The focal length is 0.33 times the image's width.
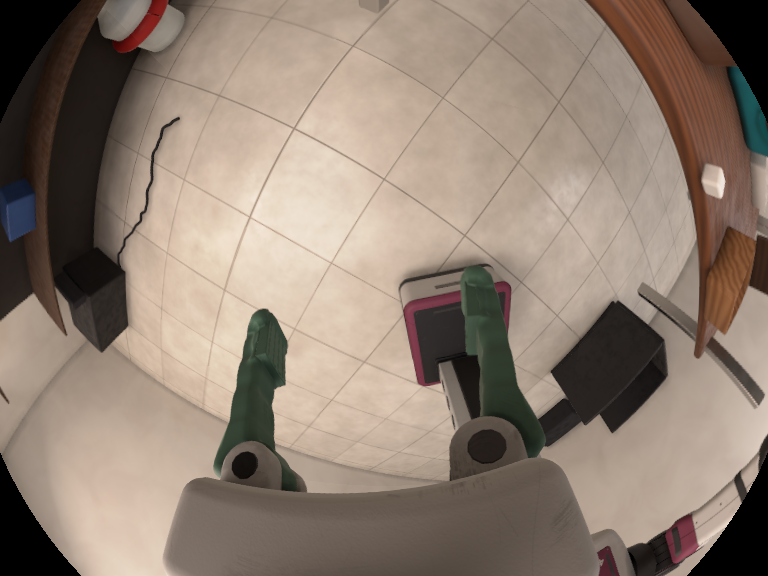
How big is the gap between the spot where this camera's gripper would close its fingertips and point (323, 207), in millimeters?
824

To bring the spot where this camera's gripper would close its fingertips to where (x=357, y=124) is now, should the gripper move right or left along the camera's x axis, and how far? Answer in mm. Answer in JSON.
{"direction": "left", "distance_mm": 82}

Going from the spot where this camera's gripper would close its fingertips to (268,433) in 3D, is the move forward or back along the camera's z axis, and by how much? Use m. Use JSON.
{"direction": "back", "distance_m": 0.060}

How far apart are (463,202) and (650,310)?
1997 millimetres

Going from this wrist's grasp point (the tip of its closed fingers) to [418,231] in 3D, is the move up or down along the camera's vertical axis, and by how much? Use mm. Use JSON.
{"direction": "up", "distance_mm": 225}

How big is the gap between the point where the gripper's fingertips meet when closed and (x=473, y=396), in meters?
0.739

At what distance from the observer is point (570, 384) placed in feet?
3.835

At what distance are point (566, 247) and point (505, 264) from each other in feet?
1.173

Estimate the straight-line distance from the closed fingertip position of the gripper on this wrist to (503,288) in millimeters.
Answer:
765

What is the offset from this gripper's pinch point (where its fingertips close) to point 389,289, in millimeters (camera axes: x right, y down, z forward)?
(32, -6, 900)

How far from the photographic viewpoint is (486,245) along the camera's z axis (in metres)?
0.962

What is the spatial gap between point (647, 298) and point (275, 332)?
121.4cm

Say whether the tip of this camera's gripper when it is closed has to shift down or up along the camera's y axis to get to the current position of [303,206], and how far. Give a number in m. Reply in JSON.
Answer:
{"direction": "up", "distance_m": 0.312}

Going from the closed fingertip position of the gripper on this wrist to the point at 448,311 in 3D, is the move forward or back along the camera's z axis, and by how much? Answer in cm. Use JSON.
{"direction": "forward", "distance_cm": 67.4}

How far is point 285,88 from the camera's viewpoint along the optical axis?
2.134 feet

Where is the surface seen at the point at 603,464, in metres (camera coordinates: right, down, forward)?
(1.751, 1.408, 1.092)

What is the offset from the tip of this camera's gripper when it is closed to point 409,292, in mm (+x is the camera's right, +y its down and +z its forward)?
(96, 4, 726)

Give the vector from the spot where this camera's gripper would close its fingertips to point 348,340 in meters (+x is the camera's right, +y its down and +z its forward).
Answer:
(-0.156, 0.233, 1.013)

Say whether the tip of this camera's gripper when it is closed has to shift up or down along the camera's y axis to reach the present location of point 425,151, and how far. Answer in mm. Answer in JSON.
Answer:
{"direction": "up", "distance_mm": 493}

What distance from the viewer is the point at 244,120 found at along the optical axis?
0.688m
